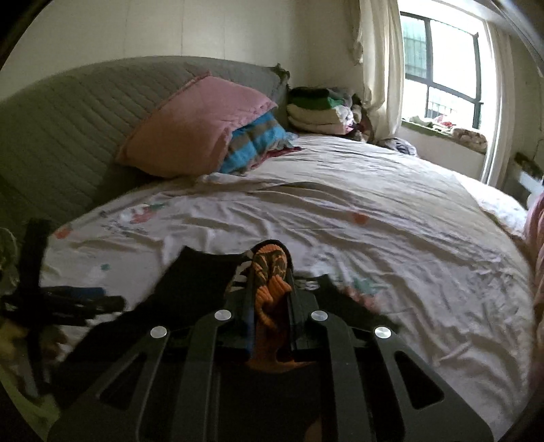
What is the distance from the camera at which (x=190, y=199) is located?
0.598 m

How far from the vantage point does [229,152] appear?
2.227ft

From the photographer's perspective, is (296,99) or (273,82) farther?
(296,99)

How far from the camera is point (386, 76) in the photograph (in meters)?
1.617

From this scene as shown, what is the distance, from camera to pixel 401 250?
1.316ft

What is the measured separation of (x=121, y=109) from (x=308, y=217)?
32.65 inches

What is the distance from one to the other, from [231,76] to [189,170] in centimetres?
85.9

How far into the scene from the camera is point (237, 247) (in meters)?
0.429

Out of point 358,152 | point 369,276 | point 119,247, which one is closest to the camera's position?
point 369,276

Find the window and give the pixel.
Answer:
(438, 65)

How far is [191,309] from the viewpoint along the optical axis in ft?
0.922

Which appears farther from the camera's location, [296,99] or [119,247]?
[296,99]

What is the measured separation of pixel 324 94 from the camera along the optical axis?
1405 mm

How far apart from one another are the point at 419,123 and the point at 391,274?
260.3 centimetres

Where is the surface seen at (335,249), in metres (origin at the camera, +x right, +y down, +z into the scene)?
(0.138, 0.054, 0.428)

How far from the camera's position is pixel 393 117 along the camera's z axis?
1.773m

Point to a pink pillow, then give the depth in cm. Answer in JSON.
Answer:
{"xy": [194, 126], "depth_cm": 62.5}

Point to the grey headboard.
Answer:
(68, 129)

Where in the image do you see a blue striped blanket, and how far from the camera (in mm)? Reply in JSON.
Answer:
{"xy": [255, 142], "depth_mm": 772}

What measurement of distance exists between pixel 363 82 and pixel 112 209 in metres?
2.645

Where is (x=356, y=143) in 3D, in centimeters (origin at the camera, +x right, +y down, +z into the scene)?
(61.8, -57.7, 133.5)
